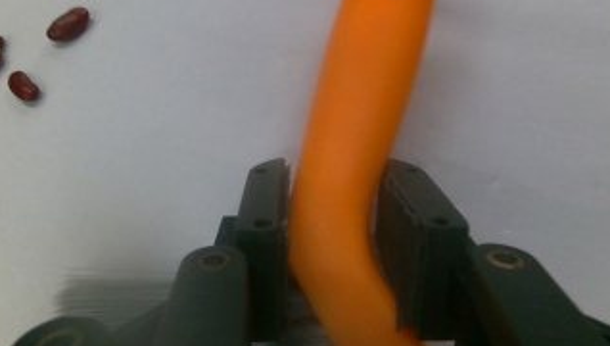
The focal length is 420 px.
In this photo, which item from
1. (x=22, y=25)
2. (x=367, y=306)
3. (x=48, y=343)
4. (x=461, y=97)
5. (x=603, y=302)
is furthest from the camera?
(x=22, y=25)

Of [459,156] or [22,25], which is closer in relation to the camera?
[459,156]

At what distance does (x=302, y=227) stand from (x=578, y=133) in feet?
0.287

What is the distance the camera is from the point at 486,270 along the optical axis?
0.065 m

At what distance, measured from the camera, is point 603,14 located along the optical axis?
0.134m

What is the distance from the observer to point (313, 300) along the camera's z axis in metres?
0.083

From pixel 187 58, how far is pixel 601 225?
0.427 ft

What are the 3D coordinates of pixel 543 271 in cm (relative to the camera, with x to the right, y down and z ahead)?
(3.7, 1.5, 6.5)

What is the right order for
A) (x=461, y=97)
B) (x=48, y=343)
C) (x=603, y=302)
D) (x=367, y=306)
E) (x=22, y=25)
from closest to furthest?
(x=48, y=343), (x=367, y=306), (x=603, y=302), (x=461, y=97), (x=22, y=25)

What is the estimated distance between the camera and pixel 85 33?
5.72 inches

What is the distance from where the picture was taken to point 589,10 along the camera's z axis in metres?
0.135

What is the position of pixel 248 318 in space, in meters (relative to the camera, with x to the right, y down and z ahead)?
(-0.008, 0.020, 0.058)

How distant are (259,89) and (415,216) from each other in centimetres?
7.4

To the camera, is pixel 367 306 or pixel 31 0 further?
pixel 31 0

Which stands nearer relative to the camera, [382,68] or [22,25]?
[382,68]

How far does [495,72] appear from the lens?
128mm

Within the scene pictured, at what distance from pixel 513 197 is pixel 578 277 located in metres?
0.024

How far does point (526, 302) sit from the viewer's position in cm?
5.8

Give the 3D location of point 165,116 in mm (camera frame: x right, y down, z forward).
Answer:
(-44, -18, 130)

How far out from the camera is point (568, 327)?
0.173ft

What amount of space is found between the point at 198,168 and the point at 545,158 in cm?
9.8

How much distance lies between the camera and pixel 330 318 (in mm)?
80
